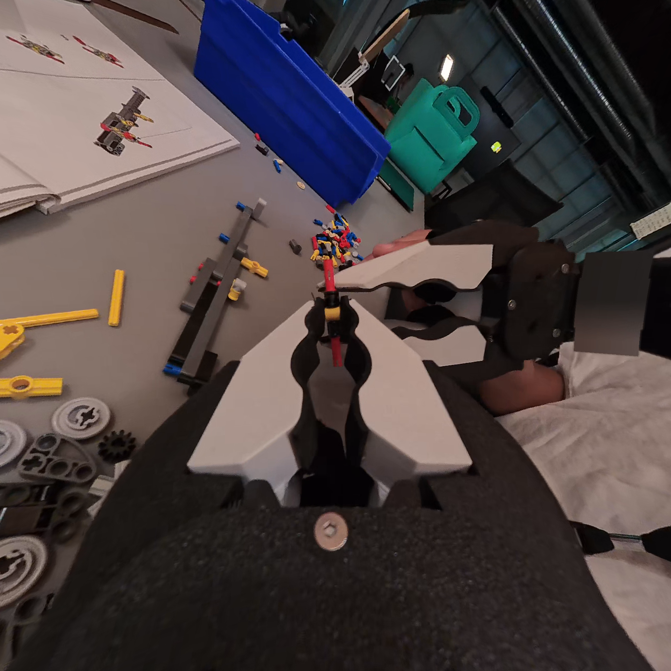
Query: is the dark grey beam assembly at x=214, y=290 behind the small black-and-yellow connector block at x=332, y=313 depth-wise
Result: yes
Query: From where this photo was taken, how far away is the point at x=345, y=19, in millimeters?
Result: 4901 mm or so.
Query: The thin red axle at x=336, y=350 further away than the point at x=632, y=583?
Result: no
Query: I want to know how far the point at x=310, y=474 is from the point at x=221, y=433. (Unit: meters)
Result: Straight line: 0.122 m.
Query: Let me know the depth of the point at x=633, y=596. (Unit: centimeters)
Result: The depth is 17.4 cm.
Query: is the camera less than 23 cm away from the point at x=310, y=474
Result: yes
